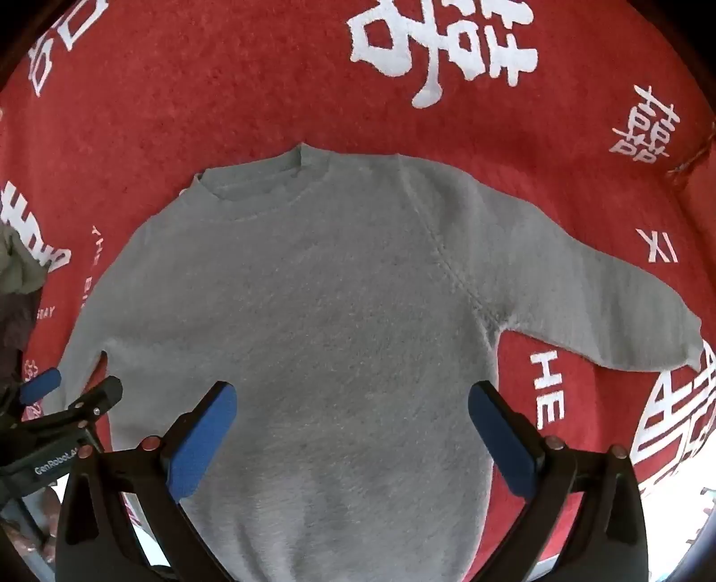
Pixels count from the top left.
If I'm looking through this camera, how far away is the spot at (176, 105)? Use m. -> 0.173 m
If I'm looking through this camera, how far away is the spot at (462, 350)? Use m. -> 0.186 m
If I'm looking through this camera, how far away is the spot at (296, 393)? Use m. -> 0.193 m
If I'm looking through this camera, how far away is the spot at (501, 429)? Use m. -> 0.075 m
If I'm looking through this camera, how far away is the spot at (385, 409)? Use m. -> 0.184 m
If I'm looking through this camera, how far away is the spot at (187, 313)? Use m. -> 0.229 m
